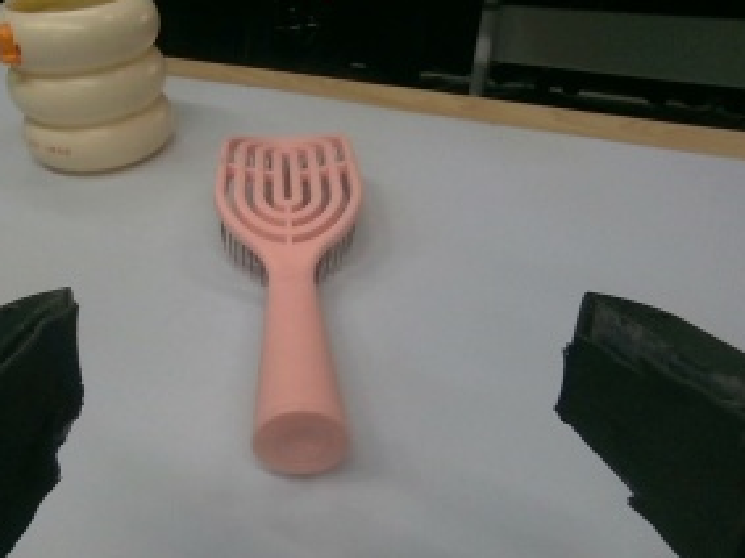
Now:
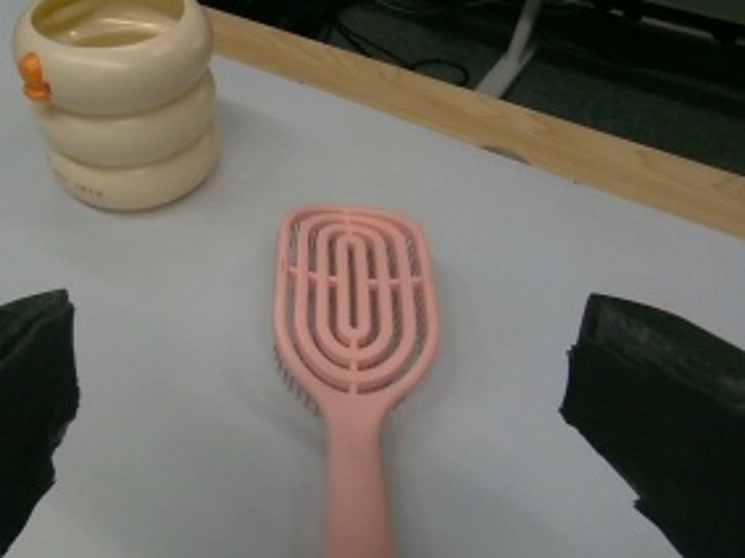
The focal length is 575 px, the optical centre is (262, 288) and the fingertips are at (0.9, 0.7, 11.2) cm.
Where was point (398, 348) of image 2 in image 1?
[328, 207]
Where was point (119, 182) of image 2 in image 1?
[83, 142]
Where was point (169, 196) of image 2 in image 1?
[129, 157]
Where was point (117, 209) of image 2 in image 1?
[83, 171]
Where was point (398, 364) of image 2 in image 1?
[328, 217]
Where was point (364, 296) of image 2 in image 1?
[296, 180]
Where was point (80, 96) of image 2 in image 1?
[45, 55]
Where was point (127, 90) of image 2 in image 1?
[84, 48]
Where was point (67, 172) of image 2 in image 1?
[38, 137]
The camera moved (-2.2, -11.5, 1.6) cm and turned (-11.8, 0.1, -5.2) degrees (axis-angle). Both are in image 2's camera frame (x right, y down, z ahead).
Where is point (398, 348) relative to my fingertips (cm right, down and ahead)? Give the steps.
In image 1: (328, 207)
Lens distortion: small
With the camera's turn undone = (328, 207) rotated by (11.8, -0.1, 5.2) degrees = (343, 88)
Parallax in y = 88 - 348 = -260 px
Pixels from centre = 88 - 288 = -200 px
Depth = (focal length × move down - pixels from centre × move ahead) / parallax = (575 × (-11.5) - (-200) × 1.6) / (-260) = (-6612.5 - (-320)) / (-260) = -6292.5 / (-260) = 24.2 cm
Right of the camera = (x - centre x) × depth / focal length = (398 - 262) × 24.2 / 575 = 5.7 cm
Down from the camera = (y - centre y) × depth / focal length = (348 - 288) × 24.2 / 575 = 2.5 cm
From the fingertips = (right, down, depth) - fingertips = (5.7, 2.5, 24.2) - (0.9, 0.7, 11.2) = (4.8, 1.8, 13.0) cm
Between the fingers? no
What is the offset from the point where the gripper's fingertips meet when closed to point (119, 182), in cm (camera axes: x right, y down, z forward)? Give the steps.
In image 1: (83, 142)
Lens distortion: small
With the camera's turn undone = (83, 142) rotated by (11.8, -0.1, 5.2) degrees = (88, -11)
Parallax in y = -11 - 182 = -193 px
Pixels from centre = -11 - 288 = -299 px
Depth = (focal length × move down - pixels from centre × move ahead) / parallax = (575 × (-11.5) - (-299) × 1.6) / (-193) = (-6612.5 - (-478.4)) / (-193) = -6134.1 / (-193) = 31.8 cm
Right of the camera = (x - centre x) × depth / focal length = (119 - 262) × 31.8 / 575 = -7.9 cm
Down from the camera = (y - centre y) × depth / focal length = (182 - 288) × 31.8 / 575 = -5.9 cm
From the fingertips = (right, down, depth) - fingertips = (-7.9, -5.9, 31.8) - (0.9, 0.7, 11.2) = (-8.8, -6.6, 20.6) cm
Between the fingers? no
